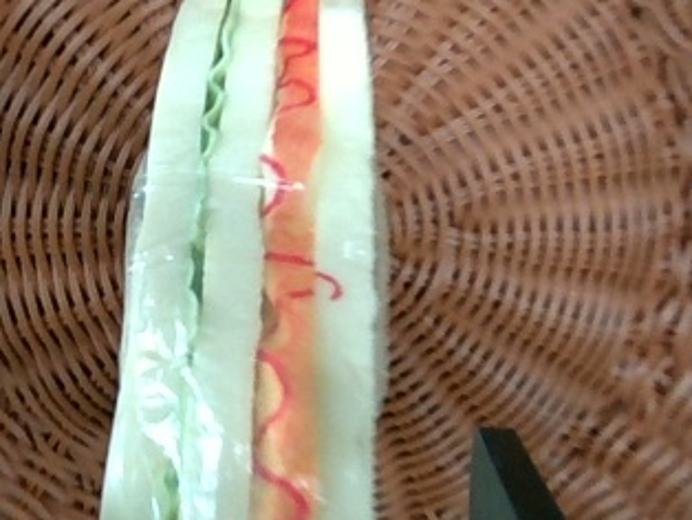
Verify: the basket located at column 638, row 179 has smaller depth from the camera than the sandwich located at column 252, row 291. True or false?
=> false
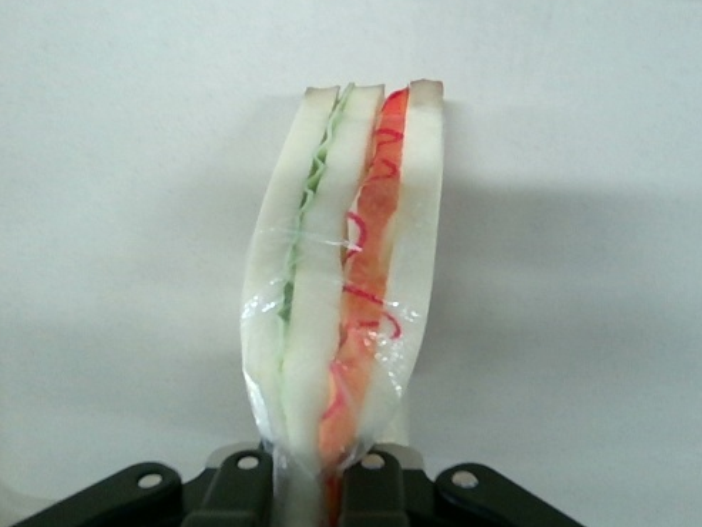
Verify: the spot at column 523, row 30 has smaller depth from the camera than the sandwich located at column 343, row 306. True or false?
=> false
